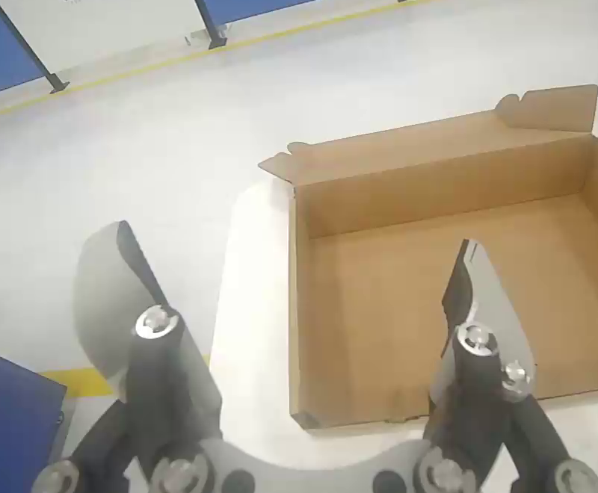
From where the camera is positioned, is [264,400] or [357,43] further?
[357,43]

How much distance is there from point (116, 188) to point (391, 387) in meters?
2.070

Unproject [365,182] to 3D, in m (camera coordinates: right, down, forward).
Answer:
(0.070, -0.067, 0.374)

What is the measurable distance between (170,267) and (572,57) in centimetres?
228.5

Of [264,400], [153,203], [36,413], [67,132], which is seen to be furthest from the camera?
[67,132]

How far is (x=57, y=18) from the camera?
9.487 feet

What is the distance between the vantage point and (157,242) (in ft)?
5.399

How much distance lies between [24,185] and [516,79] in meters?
2.969

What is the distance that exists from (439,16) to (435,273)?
2731mm

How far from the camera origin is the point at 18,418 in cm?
96.7

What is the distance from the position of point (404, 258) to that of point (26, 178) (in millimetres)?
2770

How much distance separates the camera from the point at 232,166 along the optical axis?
1.863 meters

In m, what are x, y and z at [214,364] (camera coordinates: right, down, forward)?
(-0.082, 0.114, 0.351)

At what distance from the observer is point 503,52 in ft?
6.275

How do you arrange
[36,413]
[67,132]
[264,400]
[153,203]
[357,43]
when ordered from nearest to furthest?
[264,400] < [36,413] < [153,203] < [357,43] < [67,132]

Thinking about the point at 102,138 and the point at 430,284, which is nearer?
the point at 430,284

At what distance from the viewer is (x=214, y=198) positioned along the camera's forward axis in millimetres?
1738

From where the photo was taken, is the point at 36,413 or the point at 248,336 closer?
the point at 248,336

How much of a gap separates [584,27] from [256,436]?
9.011 ft

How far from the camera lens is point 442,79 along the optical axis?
1887 mm

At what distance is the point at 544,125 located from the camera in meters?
0.408

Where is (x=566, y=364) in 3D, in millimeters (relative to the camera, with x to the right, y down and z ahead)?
(214, 95, 268)

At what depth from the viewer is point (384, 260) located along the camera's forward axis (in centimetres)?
37.5
